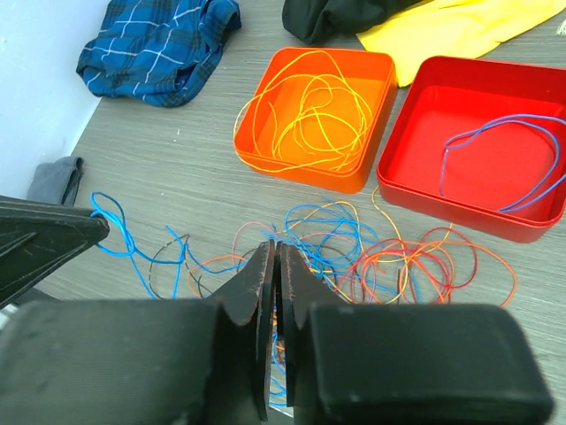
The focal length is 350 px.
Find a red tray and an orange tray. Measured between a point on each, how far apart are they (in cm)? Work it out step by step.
Red tray: pixel (456, 95), depth ≈ 45.4 cm
Orange tray: pixel (368, 71), depth ≈ 49.4 cm
Difference across the image ≈ 11.7 cm
Depth difference = 49.4 - 45.4 = 4.0 cm
Straight-line distance = √(difference across the image² + depth difference²) = √(11.7² + 4.0²) = 12.4 cm
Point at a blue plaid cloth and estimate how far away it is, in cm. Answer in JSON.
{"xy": [154, 53], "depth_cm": 63.8}
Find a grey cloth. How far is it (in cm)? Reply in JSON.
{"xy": [56, 179], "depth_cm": 63.2}
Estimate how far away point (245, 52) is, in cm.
62.3
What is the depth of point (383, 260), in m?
0.412
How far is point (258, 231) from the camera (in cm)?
48.4
